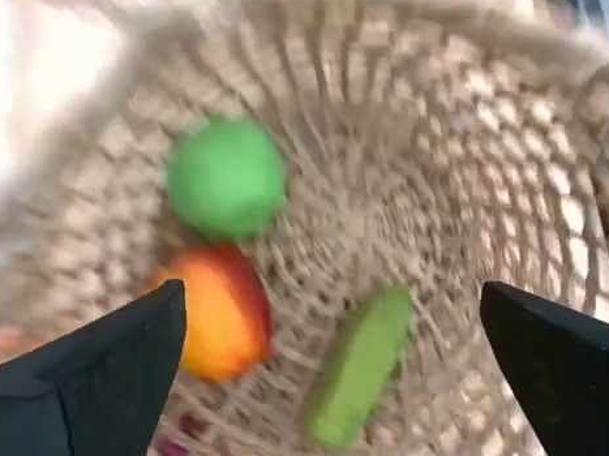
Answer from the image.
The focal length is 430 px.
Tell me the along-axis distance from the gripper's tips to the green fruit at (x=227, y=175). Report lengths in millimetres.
159 millimetres ahead.
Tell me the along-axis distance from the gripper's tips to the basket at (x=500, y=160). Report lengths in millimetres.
217 millimetres ahead.
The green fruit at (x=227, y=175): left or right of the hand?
The green fruit at (x=227, y=175)? left.
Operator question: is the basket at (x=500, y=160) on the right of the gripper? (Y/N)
Y
